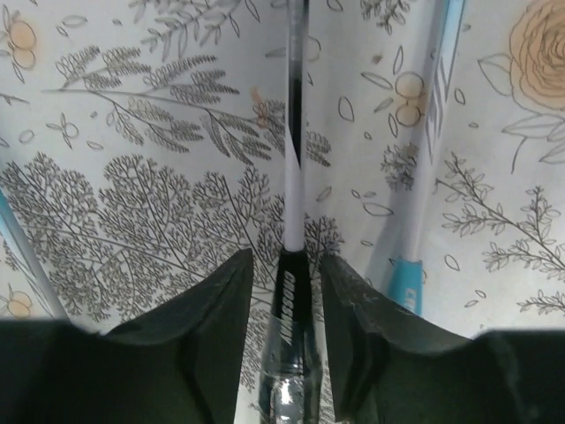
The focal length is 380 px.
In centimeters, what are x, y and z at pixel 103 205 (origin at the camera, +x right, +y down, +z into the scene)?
(-7.4, -0.3, 15.8)

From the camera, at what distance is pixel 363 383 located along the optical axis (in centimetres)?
7.0

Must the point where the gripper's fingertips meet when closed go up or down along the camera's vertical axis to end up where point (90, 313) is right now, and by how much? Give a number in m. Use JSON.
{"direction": "down", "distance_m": 0.026}

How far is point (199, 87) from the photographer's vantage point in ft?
0.455

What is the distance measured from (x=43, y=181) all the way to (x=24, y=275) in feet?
0.157

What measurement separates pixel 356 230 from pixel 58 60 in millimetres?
129

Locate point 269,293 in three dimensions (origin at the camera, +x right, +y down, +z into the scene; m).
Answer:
(-0.005, 0.034, 0.159)

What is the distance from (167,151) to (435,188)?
4.02 inches

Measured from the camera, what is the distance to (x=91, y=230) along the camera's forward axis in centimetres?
16.2

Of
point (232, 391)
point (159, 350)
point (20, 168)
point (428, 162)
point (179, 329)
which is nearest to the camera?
point (159, 350)

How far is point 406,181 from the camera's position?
13.8 centimetres

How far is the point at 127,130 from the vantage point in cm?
14.7

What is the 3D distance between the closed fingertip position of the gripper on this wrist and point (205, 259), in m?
0.035

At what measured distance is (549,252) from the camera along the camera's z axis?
0.454 ft

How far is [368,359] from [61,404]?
0.154 feet

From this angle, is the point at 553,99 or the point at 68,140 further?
the point at 68,140

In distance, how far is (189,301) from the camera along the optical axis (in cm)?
9.4

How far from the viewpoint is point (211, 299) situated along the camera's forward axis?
96mm

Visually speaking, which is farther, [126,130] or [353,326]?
[126,130]

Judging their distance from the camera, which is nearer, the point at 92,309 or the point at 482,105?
the point at 482,105

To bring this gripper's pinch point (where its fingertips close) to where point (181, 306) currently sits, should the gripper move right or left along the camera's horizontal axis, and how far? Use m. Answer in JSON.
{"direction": "left", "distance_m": 0.026}

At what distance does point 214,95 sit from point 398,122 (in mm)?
67

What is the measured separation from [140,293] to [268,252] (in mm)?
62

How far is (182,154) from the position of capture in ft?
0.482

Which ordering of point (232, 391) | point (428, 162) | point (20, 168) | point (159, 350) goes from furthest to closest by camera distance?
point (20, 168) → point (428, 162) → point (232, 391) → point (159, 350)

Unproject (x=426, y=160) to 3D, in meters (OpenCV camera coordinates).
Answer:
(0.052, -0.019, 0.135)

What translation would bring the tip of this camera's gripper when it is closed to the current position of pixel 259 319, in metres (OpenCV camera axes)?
(-0.011, 0.026, 0.015)
